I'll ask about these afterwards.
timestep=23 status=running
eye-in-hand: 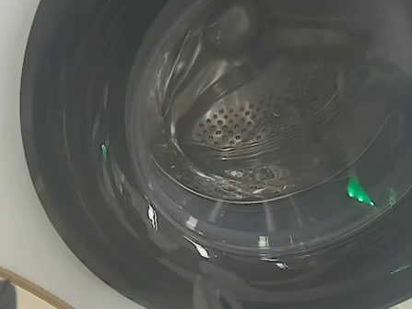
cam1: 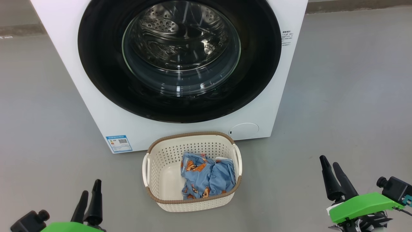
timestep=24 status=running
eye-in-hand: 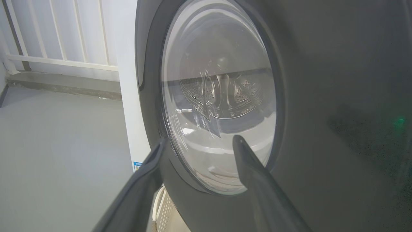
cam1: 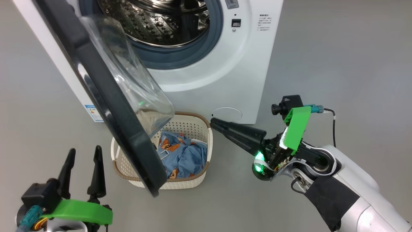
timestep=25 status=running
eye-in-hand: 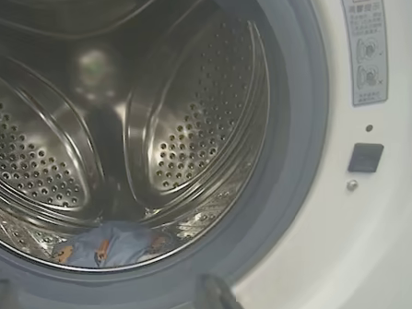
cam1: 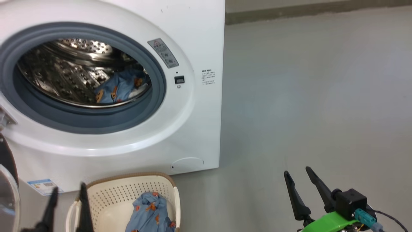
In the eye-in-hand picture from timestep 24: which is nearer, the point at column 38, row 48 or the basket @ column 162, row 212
the basket @ column 162, row 212
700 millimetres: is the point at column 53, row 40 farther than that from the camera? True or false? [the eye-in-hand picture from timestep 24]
true
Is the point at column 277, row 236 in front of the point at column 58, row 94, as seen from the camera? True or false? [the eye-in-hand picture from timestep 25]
true
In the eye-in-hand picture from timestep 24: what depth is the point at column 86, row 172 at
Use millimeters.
656 millimetres
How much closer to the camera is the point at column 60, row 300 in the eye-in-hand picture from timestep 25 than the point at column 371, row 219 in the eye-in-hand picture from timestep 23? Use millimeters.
156 millimetres
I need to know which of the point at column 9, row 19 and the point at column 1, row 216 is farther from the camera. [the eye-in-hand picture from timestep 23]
the point at column 1, row 216
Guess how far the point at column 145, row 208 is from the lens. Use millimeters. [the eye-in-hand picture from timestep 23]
480 millimetres
